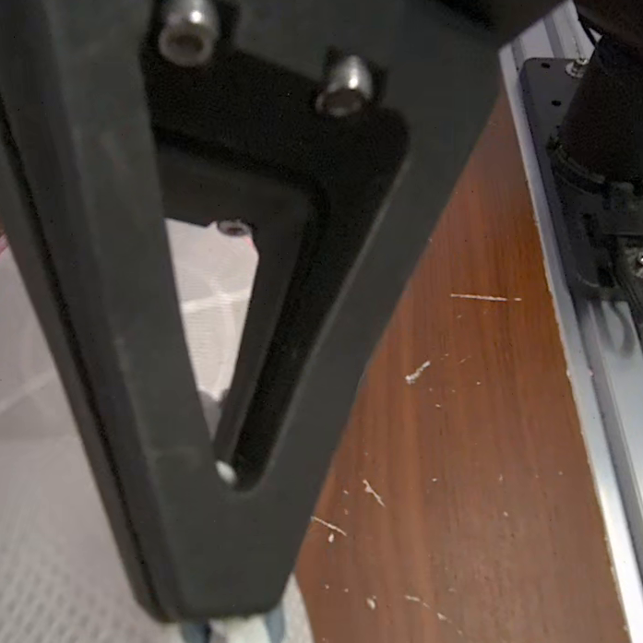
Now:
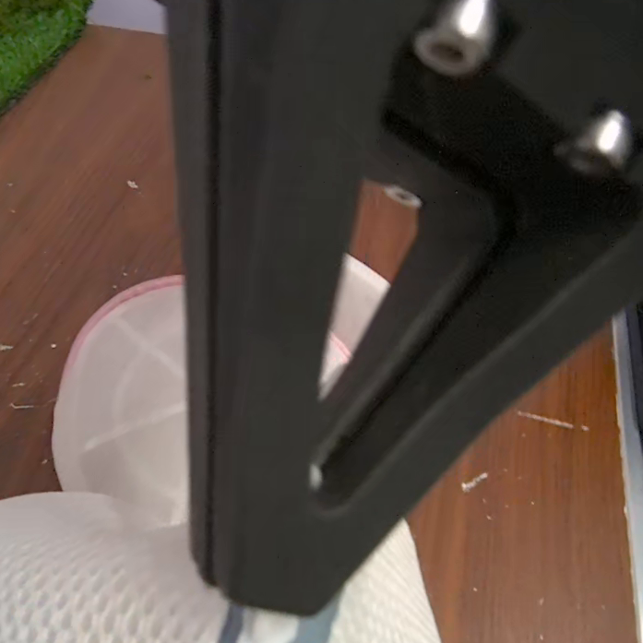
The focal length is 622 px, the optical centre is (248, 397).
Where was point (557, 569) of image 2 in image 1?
[511, 443]
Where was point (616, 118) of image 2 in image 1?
moved
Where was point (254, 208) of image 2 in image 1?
moved
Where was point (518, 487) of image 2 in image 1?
[462, 369]
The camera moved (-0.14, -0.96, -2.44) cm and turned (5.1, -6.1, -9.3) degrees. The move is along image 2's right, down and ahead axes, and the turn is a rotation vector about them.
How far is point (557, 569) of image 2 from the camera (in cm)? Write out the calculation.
In image 1: (511, 443)
Lens distortion: small, but non-square pixels can throw off triangulation
Estimated depth ≈ 30.5 cm
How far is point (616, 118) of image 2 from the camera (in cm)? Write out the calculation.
In image 1: it moved, so can't triangulate
Estimated depth ≈ 6.4 cm
